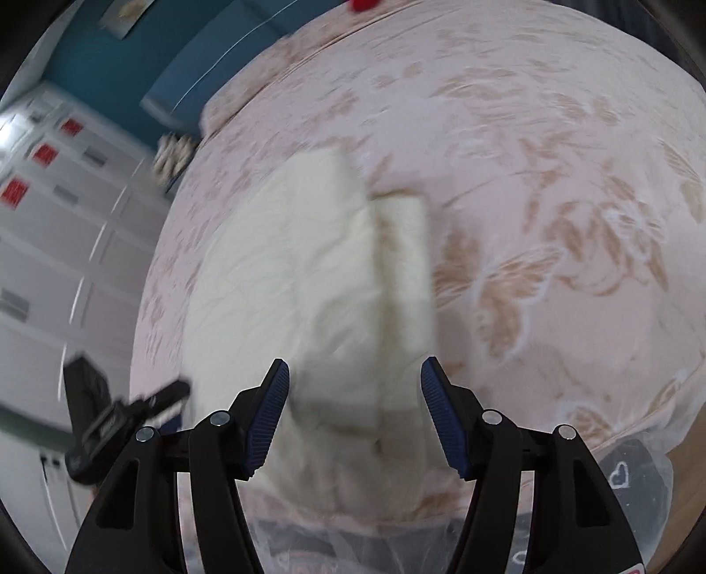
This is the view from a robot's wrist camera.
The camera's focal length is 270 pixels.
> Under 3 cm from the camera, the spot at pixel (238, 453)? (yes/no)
No.
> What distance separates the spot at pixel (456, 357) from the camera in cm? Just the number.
18.8
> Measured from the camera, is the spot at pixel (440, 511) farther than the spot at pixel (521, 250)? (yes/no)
No.
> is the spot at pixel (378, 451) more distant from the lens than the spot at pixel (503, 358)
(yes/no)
No.
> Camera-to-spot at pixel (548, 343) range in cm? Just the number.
15.2
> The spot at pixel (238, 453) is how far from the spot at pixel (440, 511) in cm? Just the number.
17.7
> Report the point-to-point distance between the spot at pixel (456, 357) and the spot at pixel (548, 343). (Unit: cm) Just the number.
7.0
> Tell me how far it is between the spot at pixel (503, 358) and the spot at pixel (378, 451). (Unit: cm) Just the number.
10.6
